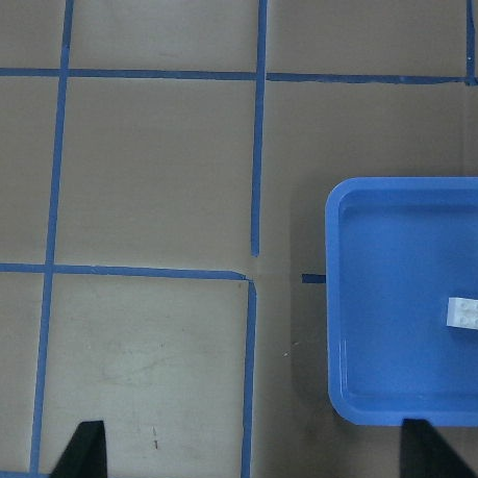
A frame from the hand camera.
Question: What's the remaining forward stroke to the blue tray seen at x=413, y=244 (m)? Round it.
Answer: 0.39m in the pointing direction.

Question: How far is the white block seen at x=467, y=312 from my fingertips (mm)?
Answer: Close to 444mm.

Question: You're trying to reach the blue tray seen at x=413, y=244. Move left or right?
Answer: Pretty sure it's right.

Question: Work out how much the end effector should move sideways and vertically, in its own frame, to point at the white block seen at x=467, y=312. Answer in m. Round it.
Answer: It's 0.26m to the right and 0.05m down.

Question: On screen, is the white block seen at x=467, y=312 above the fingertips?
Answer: Yes.

